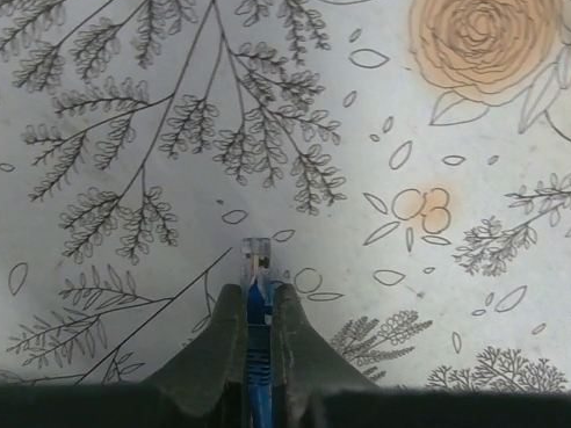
[request] Taking depth into account, what's the distance between point (453, 173) and point (543, 290)?
a: 4.8 centimeters
b: 10.3 centimeters
[reply] a
[request] Give me the direct distance from point (230, 149) to point (503, 151).
a: 7.6 centimeters
b: 15.4 centimeters
c: 31.2 centimeters
[reply] a
[request] In this photo, does point (503, 180) lie less than 6 centimeters from the point the shot was taken from?
a: No
b: Yes
[reply] a
